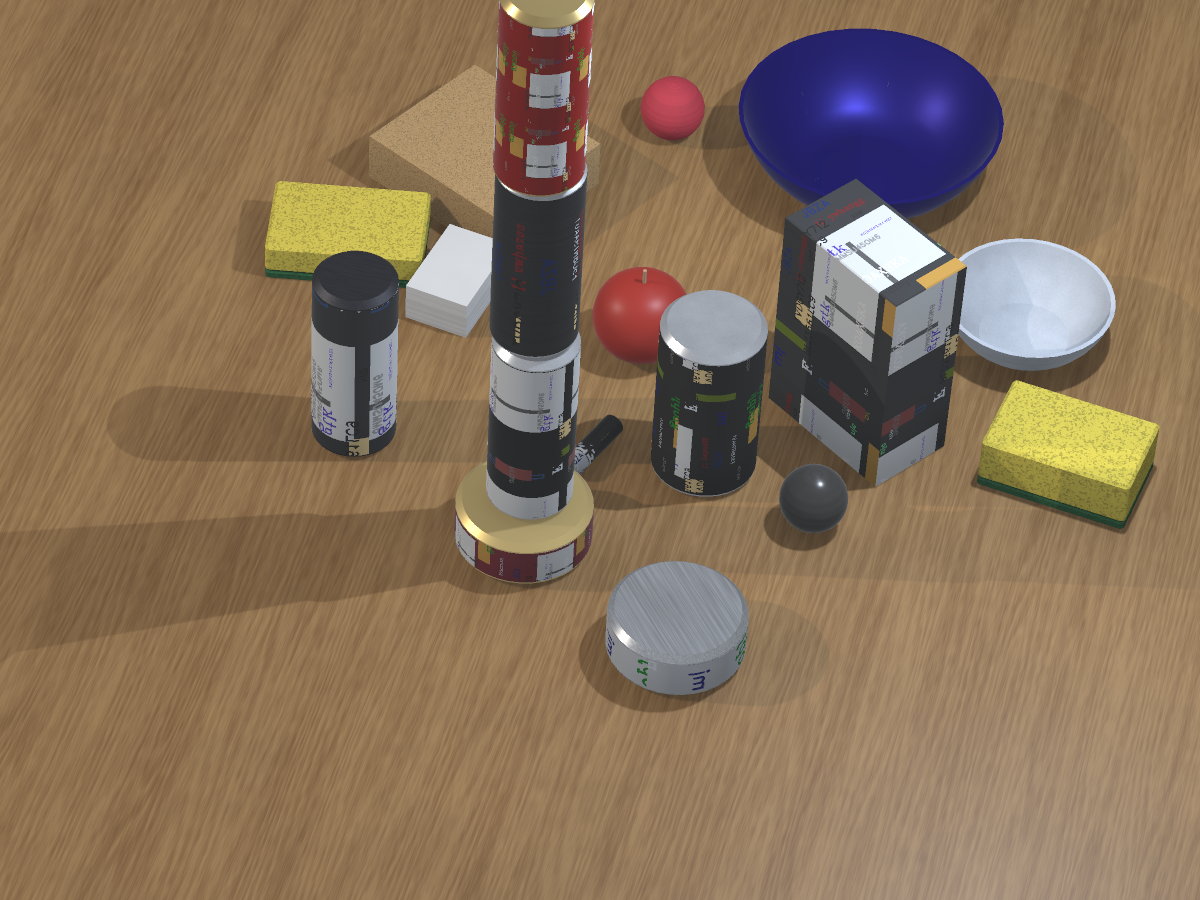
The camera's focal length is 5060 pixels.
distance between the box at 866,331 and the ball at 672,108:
1.1 feet.
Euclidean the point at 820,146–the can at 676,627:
1.6 feet.
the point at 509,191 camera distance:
9.5 feet.
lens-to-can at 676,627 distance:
9.9 feet.
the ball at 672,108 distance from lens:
11.0 feet.
